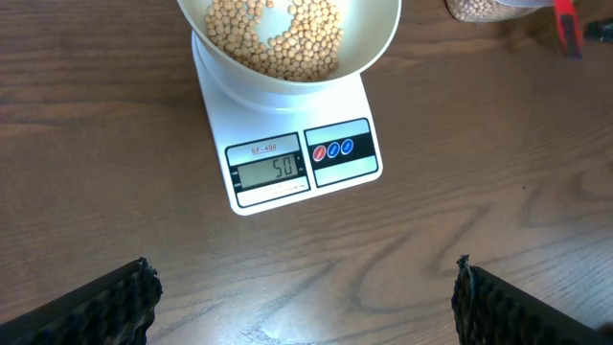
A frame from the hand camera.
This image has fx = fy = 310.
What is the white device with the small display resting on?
a brown wooden tabletop

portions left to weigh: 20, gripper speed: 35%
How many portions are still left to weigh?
20 portions

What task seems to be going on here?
weighing out small beige beads or grains

How far away does the point at (252,133) sit from the point where this was shot? No need to be exact. Answer in a sentence.
Seen from the camera, the point at (252,133) lies at a depth of 274 mm.

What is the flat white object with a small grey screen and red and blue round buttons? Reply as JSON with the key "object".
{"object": "digital kitchen scale"}

Guess how far the scale at (286,125) is from the lens. No need to be exact. Answer in a sentence.
The distance from the camera to the scale at (286,125) is 284 mm.

